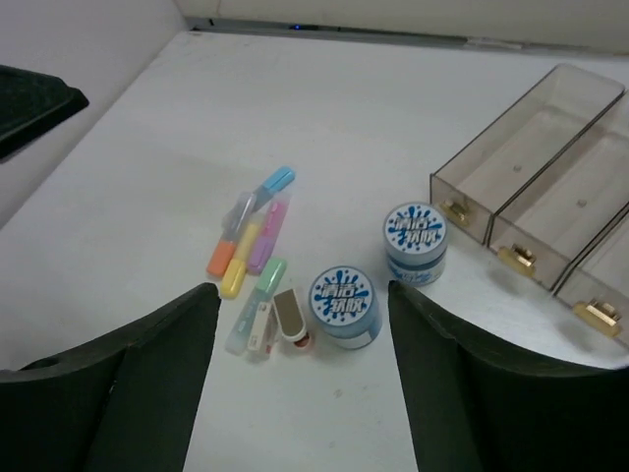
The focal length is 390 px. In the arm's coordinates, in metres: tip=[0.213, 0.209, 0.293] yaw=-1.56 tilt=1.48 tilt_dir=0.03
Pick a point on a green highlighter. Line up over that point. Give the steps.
Green highlighter: pixel (269, 279)
Spot straight below the gripper: (382, 416)
Gap right in the picture ≈ -0.112 m
Gap up in the picture ≈ 0.150 m
Picture right, in the arm's axes = (cos(yaw), sin(yaw)) = (cos(-1.56), sin(-1.56)) = (0.011, -1.000)
Picture up, in the arm's axes = (-sin(yaw), cos(yaw)) = (1.000, 0.011)
Move = gap right · picture right + gap up · picture up = -0.112 · (0.011, -1.000) + 0.150 · (1.000, 0.011) = (0.149, 0.114) m
Goal = tip + move = (0.213, 0.209) + (0.149, 0.114) = (0.362, 0.323) m
Length of the move = √(0.149² + 0.114²) = 0.188 m
Already lined up (within 0.02 m)? 0.188 ≥ 0.02, so no
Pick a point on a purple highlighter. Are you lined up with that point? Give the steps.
Purple highlighter: pixel (265, 243)
Spot straight below the gripper: (382, 416)
Gap right in the picture ≈ -0.120 m
Gap up in the picture ≈ 0.201 m
Picture right, in the arm's axes = (cos(yaw), sin(yaw)) = (cos(-1.56), sin(-1.56)) = (0.011, -1.000)
Picture up, in the arm's axes = (-sin(yaw), cos(yaw)) = (1.000, 0.011)
Move = gap right · picture right + gap up · picture up = -0.120 · (0.011, -1.000) + 0.201 · (1.000, 0.011) = (0.200, 0.122) m
Goal = tip + move = (0.213, 0.209) + (0.200, 0.122) = (0.413, 0.331) m
Length of the move = √(0.200² + 0.122²) = 0.234 m
Lined up (within 0.02 m)? 0.234 ≥ 0.02, so no
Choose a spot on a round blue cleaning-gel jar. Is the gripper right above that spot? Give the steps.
Round blue cleaning-gel jar: pixel (414, 230)
Spot straight below the gripper: (382, 416)
Gap right in the picture ≈ 0.056 m
Gap up in the picture ≈ 0.153 m
Picture right, in the arm's axes = (cos(yaw), sin(yaw)) = (cos(-1.56), sin(-1.56)) = (0.011, -1.000)
Picture up, in the arm's axes = (-sin(yaw), cos(yaw)) = (1.000, 0.011)
Move = gap right · picture right + gap up · picture up = 0.056 · (0.011, -1.000) + 0.153 · (1.000, 0.011) = (0.154, -0.054) m
Goal = tip + move = (0.213, 0.209) + (0.154, -0.054) = (0.367, 0.155) m
Length of the move = √(0.154² + (-0.054)²) = 0.163 m
Lined up (within 0.02 m)? 0.163 ≥ 0.02, so no
